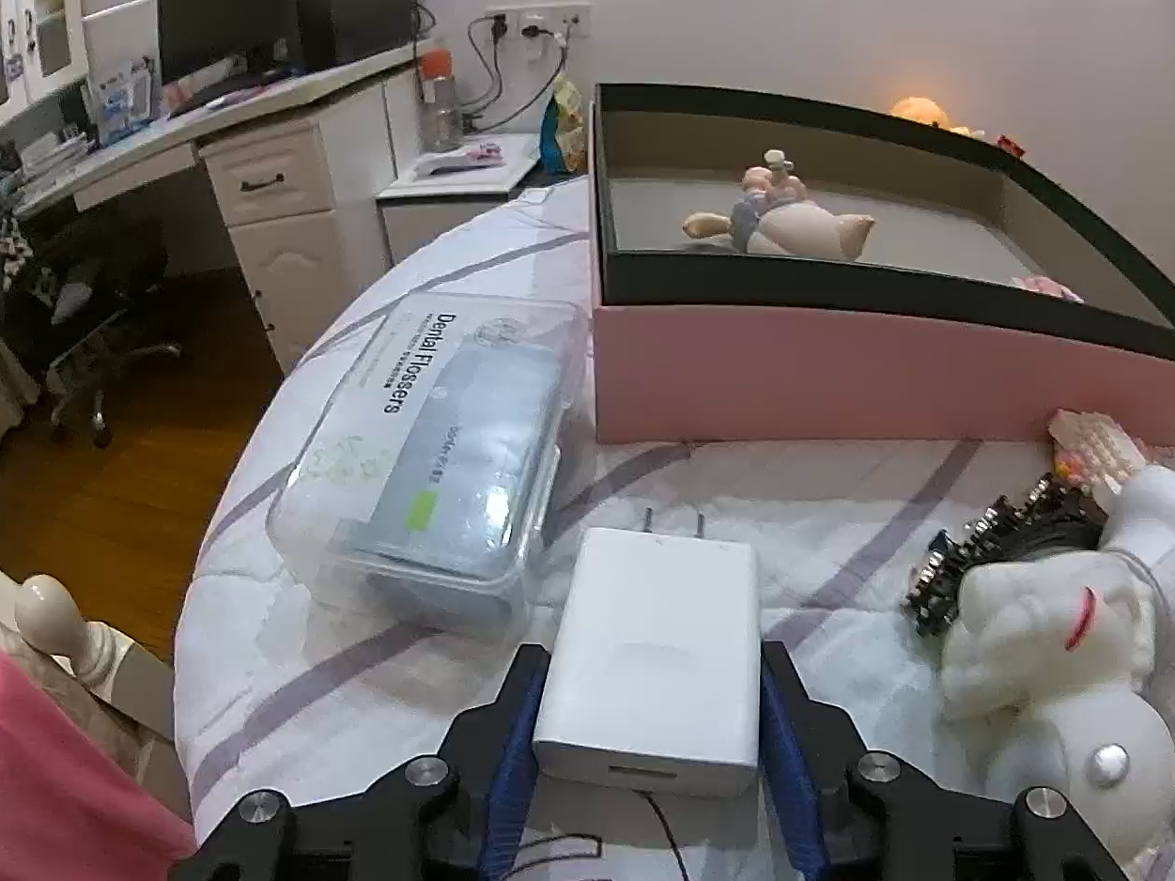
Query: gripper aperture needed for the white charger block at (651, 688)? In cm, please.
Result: 3.8 cm
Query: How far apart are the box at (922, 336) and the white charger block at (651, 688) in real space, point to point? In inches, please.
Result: 4.7 in
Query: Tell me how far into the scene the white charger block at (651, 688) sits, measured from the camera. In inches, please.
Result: 3.9 in
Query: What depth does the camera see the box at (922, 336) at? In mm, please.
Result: 143 mm
